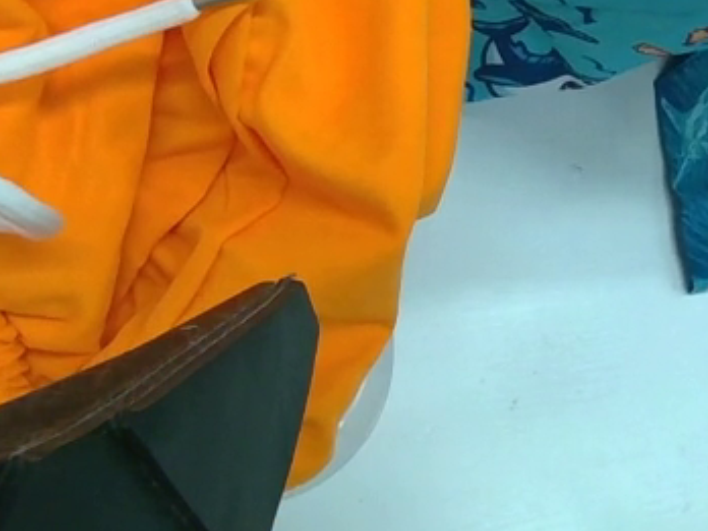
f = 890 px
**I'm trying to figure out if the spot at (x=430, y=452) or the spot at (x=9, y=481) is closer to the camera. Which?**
The spot at (x=9, y=481)

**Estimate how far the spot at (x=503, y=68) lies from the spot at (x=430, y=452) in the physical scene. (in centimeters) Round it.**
16 cm

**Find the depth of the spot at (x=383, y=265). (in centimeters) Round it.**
20 cm

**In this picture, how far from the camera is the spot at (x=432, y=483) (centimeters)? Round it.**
37 cm

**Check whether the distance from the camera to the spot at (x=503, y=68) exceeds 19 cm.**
Yes

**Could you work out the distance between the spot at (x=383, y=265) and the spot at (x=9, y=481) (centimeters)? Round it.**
13 cm

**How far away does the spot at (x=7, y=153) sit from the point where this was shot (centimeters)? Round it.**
19 cm

